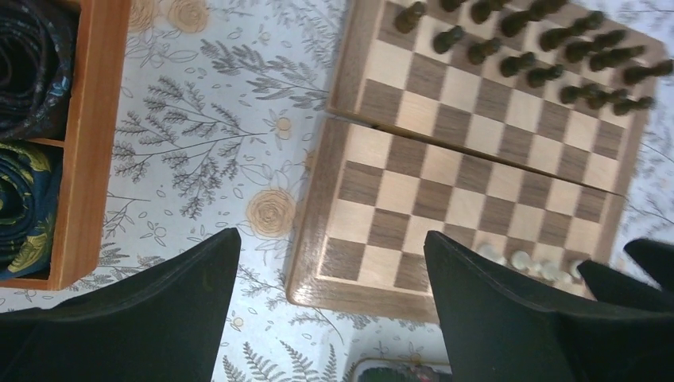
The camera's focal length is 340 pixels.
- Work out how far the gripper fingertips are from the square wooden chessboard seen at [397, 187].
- 5.1 inches
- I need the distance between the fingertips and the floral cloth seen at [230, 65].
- 7.0 inches
